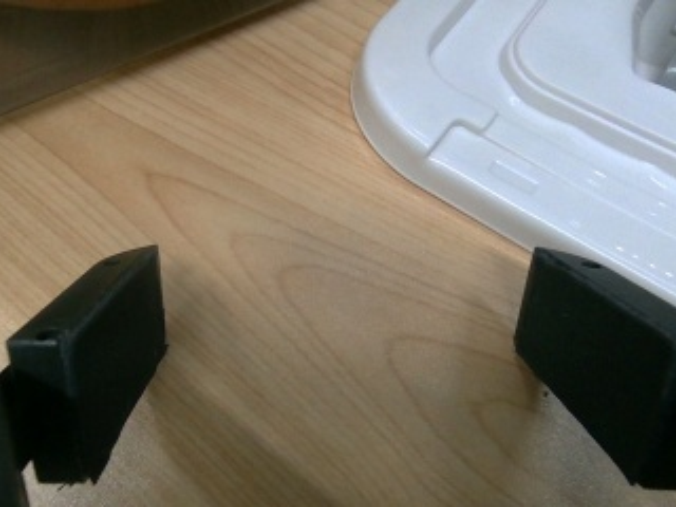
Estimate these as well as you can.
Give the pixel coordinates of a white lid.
<577, 136>
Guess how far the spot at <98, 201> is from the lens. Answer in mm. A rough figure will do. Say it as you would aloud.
one hundred fourteen millimetres
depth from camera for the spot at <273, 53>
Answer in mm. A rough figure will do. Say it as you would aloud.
one hundred forty-five millimetres
